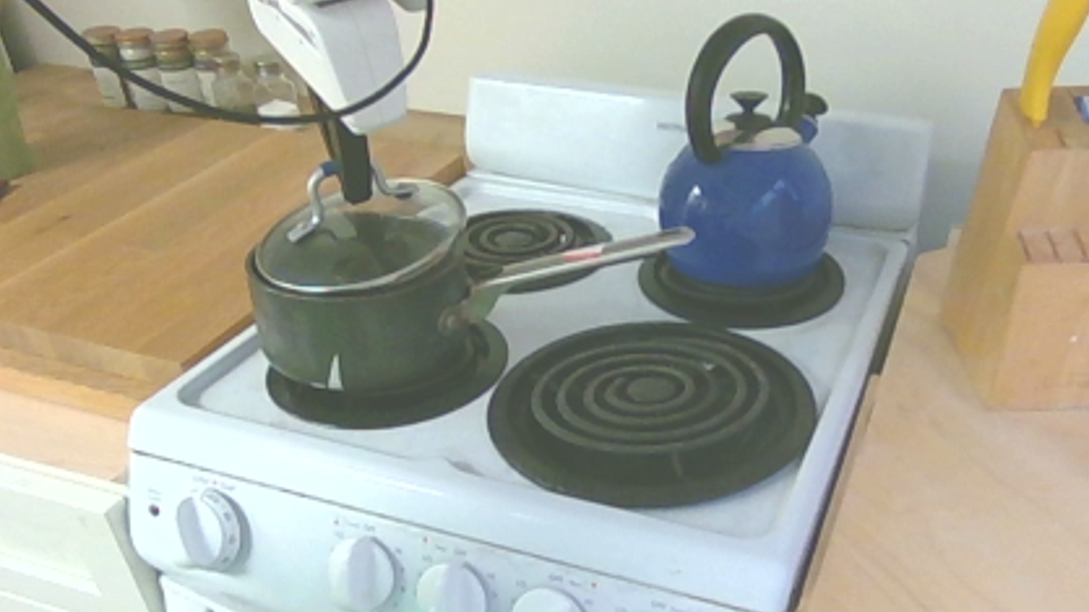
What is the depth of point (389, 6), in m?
0.582
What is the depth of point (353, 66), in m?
0.581
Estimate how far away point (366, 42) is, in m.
0.579
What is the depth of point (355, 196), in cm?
73.0
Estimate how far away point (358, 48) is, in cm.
57.8
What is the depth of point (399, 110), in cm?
61.0
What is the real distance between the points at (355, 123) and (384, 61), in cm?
4.1
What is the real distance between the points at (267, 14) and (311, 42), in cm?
9.6
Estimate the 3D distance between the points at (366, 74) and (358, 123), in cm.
3.0
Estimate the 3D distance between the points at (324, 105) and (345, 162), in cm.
4.4
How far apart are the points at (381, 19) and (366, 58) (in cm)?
2.4
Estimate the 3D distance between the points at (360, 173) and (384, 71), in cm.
13.9
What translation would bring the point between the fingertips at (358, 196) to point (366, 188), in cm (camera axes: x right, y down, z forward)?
0.9, -0.4, -1.0
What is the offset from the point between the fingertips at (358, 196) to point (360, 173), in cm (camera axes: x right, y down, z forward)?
0.8, -1.2, -2.3
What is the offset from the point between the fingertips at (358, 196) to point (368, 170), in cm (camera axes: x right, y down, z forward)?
1.3, -1.5, -2.0
